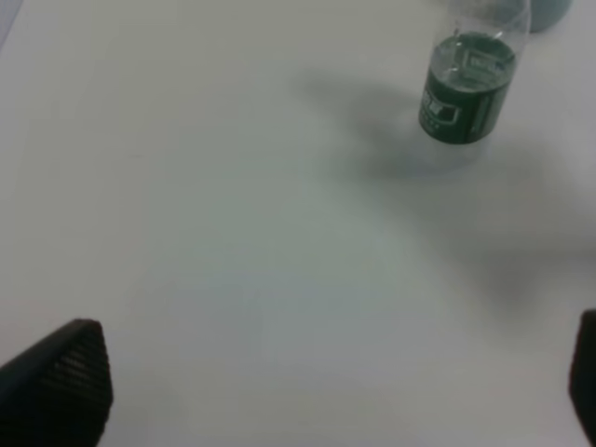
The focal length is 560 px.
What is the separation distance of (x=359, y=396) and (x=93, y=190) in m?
0.230

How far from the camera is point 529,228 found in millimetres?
366

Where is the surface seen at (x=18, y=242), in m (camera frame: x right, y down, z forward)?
(-0.180, 0.015, 0.369)

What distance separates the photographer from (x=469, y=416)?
0.292 metres

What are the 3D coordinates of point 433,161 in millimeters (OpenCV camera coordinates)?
(97, -42, 404)

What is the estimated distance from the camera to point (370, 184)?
39.3cm

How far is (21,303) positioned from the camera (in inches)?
13.41

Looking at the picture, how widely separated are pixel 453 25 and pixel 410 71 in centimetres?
11.7

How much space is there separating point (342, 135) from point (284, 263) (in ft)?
0.400

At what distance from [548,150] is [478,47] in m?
0.107

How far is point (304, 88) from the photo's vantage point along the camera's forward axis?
460 millimetres

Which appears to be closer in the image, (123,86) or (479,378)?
(479,378)

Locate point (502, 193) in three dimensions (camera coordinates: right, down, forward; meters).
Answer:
(0.139, -0.018, 0.385)

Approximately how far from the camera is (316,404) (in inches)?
11.71

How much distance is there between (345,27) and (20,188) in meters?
0.302

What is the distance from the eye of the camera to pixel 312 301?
336mm

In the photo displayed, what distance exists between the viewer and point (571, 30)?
49.9 centimetres

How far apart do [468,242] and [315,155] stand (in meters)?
0.125

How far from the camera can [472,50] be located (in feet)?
1.148

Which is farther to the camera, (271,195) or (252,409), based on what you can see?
(271,195)
